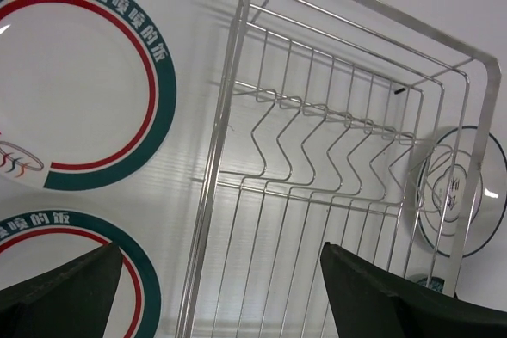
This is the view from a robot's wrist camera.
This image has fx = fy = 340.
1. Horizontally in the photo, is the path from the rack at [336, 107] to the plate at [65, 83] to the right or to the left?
Left.
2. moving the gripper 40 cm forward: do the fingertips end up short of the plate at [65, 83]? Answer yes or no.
No.
